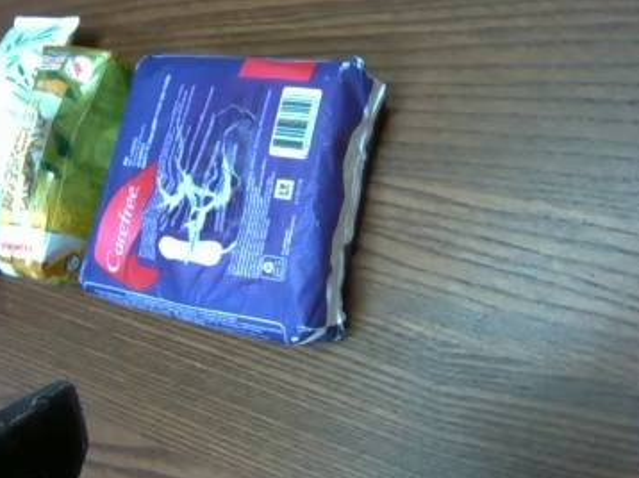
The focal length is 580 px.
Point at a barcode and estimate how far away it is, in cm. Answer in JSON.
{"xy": [297, 116], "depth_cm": 25.8}
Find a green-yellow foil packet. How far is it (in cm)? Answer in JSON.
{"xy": [66, 140], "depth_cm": 30.7}
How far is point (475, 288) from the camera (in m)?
0.27
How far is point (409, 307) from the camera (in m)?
0.28
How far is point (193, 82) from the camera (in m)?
0.28
